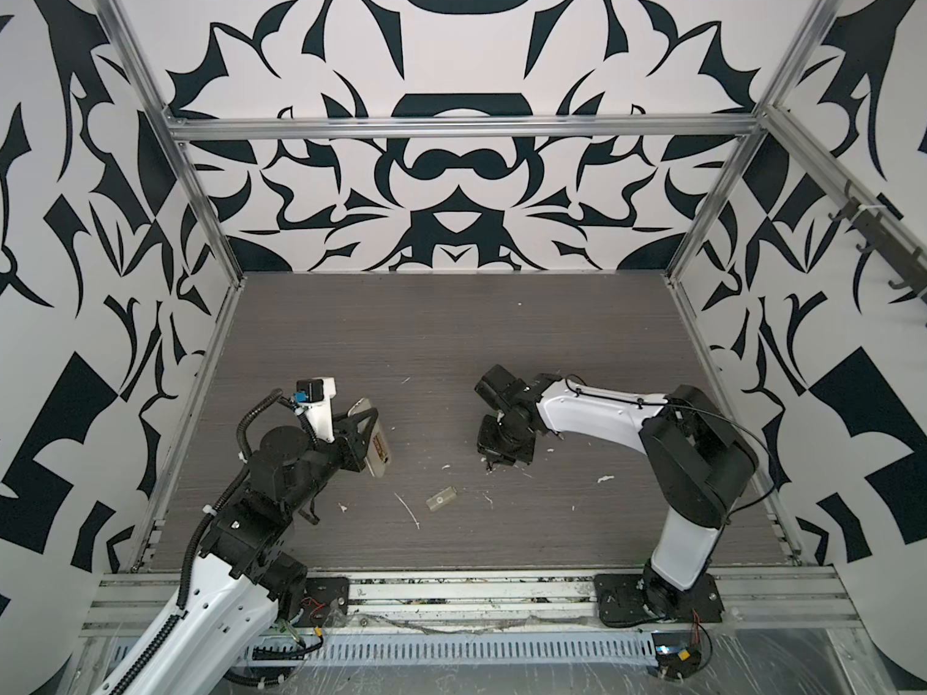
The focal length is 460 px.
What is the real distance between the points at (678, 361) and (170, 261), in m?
1.15
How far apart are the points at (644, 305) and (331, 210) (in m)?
0.82
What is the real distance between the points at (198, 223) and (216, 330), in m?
0.27
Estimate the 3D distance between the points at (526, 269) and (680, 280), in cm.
41.7
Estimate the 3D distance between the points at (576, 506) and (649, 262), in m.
0.73
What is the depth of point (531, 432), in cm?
75.7
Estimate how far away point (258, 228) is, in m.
1.16
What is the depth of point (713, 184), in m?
1.07
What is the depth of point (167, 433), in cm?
97.1
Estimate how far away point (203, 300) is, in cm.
112.8
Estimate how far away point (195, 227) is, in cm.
109.3
